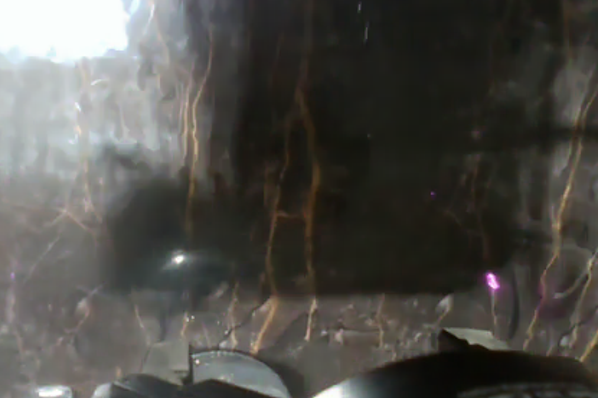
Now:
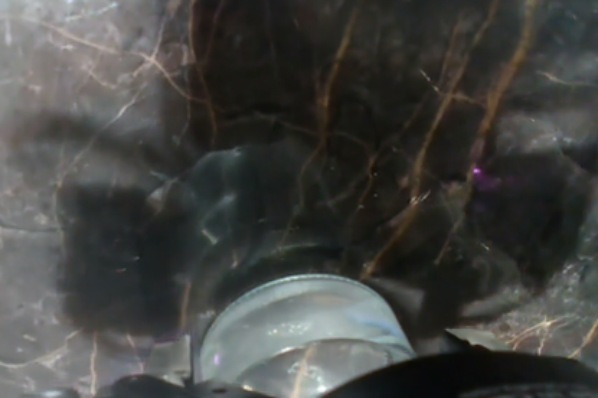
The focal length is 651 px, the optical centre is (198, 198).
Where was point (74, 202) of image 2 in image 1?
[25, 314]
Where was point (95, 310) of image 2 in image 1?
out of view
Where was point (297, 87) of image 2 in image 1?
[167, 219]
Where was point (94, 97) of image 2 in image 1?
[30, 239]
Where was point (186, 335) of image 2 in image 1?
out of view
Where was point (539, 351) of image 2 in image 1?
out of view
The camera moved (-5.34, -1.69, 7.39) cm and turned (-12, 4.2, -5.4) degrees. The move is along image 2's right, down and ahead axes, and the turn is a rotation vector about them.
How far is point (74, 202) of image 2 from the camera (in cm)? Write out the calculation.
In image 1: (25, 314)
Lens distortion: small
Without the rotation = (25, 314) rotated by (12, -4.2, 5.4) degrees = (-29, 158)
Disparity in x = -29 - 74 = -103 px
Pixels from centre = -29 - 198 = -227 px
Depth = (focal length · move right - pixels from centre · move ahead) / disparity = (651 · (-5.34) - (-227) · 7.39) / (-103) = (-3476.34 - (-1677.53)) / (-103) = -1798.81 / (-103) = 17.5 cm
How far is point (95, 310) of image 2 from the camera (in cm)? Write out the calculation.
In image 1: out of view, so can't triangulate
Depth ≈ 20.0 cm
